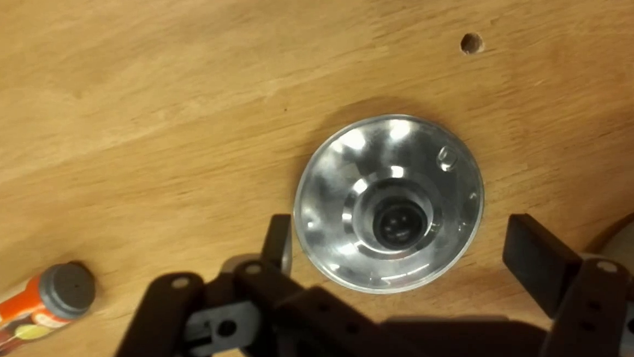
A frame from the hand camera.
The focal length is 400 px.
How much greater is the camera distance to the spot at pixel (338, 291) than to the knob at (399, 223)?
4.1 cm
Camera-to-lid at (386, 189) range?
18.4 cm
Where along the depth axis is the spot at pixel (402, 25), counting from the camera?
18.2 cm
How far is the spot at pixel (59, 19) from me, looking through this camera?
17.8 cm
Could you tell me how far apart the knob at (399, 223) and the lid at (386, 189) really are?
1.7 cm
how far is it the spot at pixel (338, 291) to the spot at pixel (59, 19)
18.5 cm
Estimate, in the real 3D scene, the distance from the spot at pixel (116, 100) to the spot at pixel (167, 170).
3.9 cm
